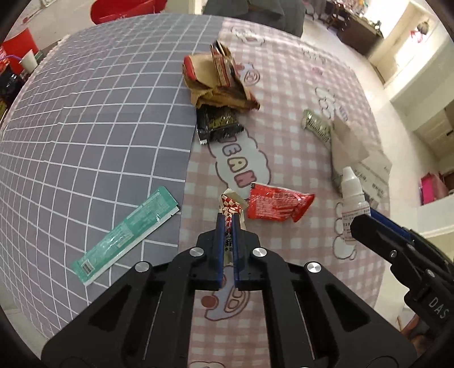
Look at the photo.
Query: The arm sets a ruler down so it separates the green sachet near column 128, row 232 from the black wrapper near column 218, row 124. Which side of the ruler is the green sachet near column 128, row 232 on in the image, left or right?
Result: Left
Query: If the small green wrapper near column 316, row 126 slid into the green sachet near column 128, row 232, which way would the green sachet near column 128, row 232 get knocked from the camera's view, left or right?
Result: Left
Query: Suppose the picture is reflected across a vertical line. Would the small green wrapper near column 316, row 126 then sit to the left or right of the black wrapper near column 218, row 124?
Result: Left
Query: After a quarter turn clockwise of the image, which of the small green wrapper near column 316, row 126 or the red snack wrapper near column 277, row 205 lies closer to the left edge?
Result: The red snack wrapper
Query: When a scanner sweeps this picture from top to bottom, does it reach the green sachet near column 128, row 232 earlier than the black wrapper near column 218, row 124?
Result: No
Query: Discarding the one that sits higher in the picture, which of the small green wrapper near column 316, row 126 or the red snack wrapper near column 277, row 205 is kept?
Result: The red snack wrapper
